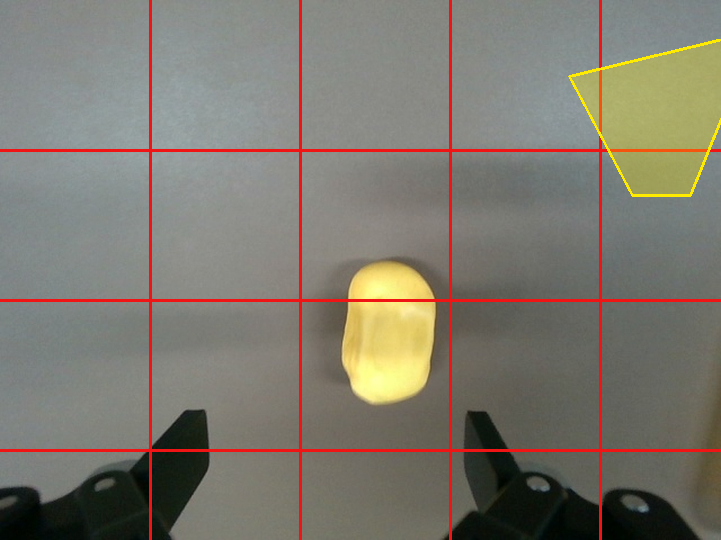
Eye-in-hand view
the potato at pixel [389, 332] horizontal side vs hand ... Right.
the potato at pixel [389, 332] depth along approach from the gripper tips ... 8 cm.
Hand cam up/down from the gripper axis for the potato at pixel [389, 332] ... Up.
